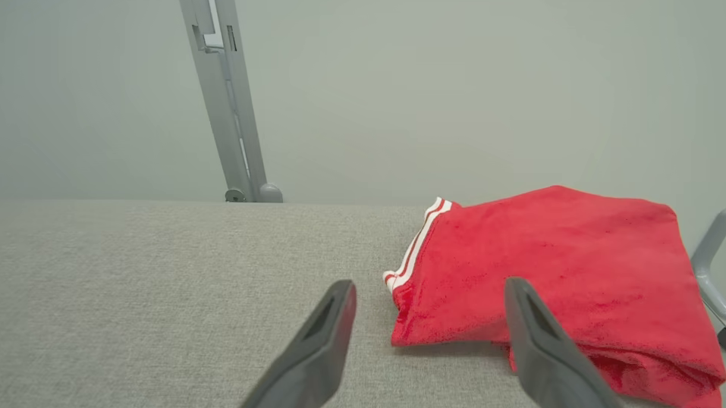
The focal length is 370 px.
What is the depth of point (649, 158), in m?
0.647
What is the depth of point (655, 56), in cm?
54.5
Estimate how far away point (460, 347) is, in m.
0.257
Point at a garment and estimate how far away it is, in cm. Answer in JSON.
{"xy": [593, 246], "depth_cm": 26.4}
